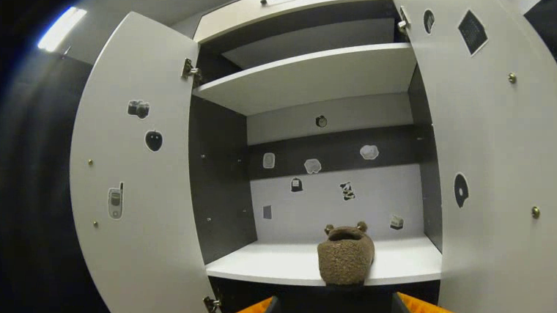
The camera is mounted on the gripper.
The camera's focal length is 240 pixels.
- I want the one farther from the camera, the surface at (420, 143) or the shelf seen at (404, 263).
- The surface at (420, 143) sits farther back.
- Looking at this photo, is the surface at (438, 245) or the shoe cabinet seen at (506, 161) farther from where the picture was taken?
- The surface at (438, 245) is further.
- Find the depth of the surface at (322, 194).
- It's roughly 66.7 cm from the lens.
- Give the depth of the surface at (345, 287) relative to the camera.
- Approximately 28.5 cm.
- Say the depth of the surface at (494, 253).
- It's roughly 11.7 cm from the lens.
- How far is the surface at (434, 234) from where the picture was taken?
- It's 41.5 cm away.
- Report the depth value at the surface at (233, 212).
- The surface at (233, 212) sits about 63.2 cm away.
